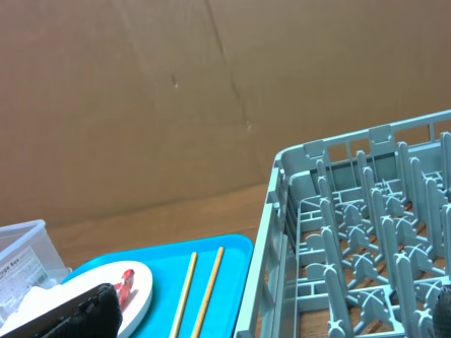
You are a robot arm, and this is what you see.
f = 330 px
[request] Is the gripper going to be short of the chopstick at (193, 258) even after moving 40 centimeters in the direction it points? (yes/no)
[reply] No.
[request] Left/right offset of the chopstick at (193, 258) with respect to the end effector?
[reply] 4.6 inches left.
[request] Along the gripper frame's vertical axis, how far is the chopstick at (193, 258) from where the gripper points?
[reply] 8.5 inches down.
